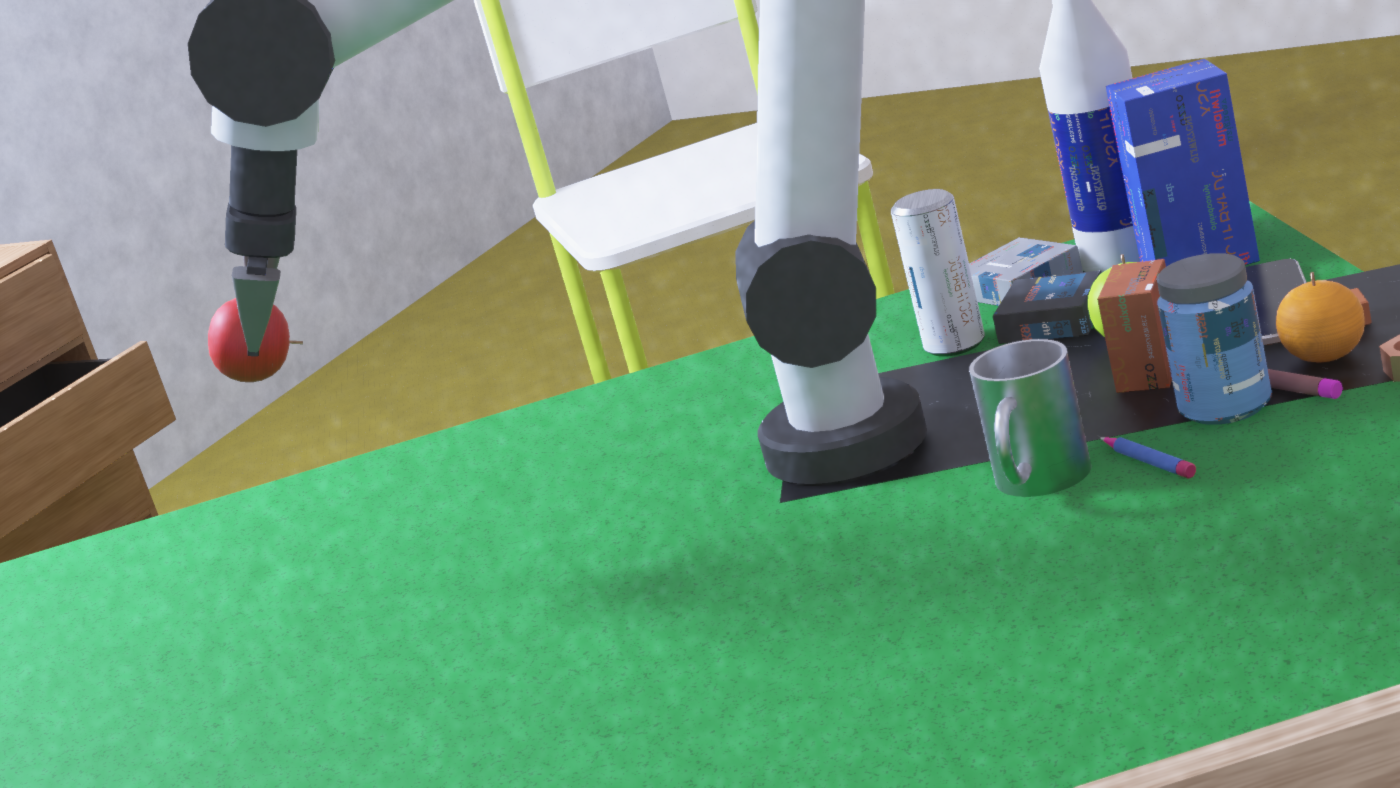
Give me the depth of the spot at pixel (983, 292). The spot at pixel (983, 292) is at a depth of 192 centimetres.
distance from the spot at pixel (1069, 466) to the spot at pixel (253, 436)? The segment joining the spot at pixel (1069, 466) and the spot at pixel (253, 436) has a length of 281 centimetres.
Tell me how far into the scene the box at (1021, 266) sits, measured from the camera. The box at (1021, 266) sits 191 centimetres from the camera.
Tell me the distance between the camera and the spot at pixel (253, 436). Along the camera's viewing axis, the spot at pixel (253, 436) is 412 centimetres out.
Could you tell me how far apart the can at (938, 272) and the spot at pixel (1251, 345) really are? The distance of the can at (938, 272) from the spot at pixel (1251, 345) is about 32 centimetres.
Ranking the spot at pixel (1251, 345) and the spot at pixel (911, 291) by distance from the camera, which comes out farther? From the camera's viewpoint, the farther of the spot at pixel (1251, 345) and the spot at pixel (911, 291) is the spot at pixel (911, 291).
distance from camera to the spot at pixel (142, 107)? The spot at pixel (142, 107) is at a depth of 402 centimetres.
